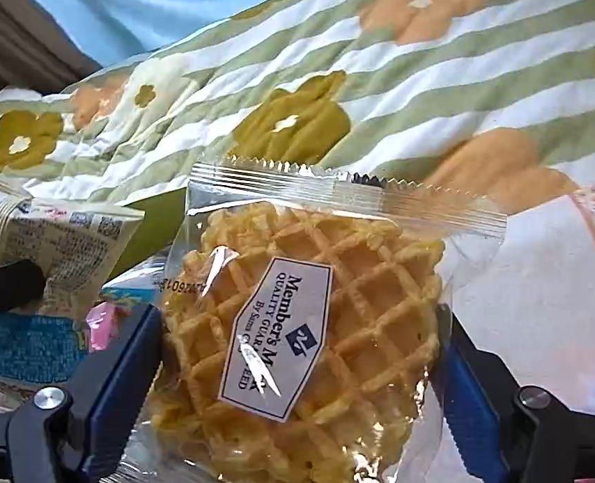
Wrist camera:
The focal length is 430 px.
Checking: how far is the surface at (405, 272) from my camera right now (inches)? 4.2
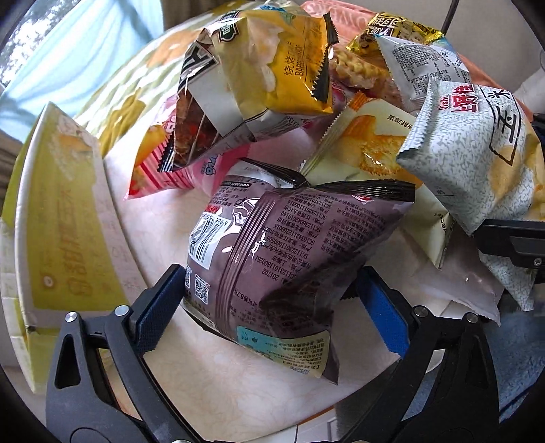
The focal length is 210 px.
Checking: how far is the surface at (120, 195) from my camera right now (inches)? 7.8
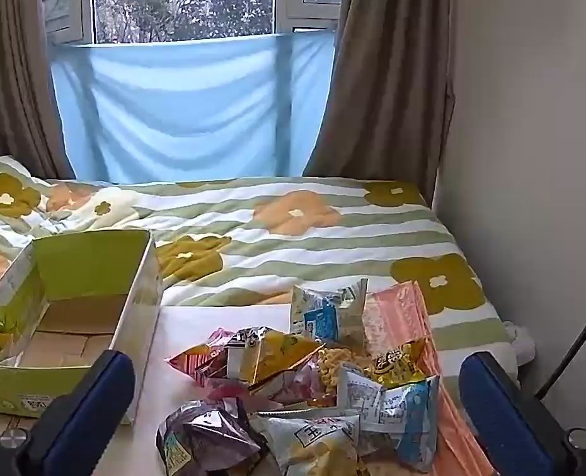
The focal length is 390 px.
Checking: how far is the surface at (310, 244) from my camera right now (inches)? 45.7
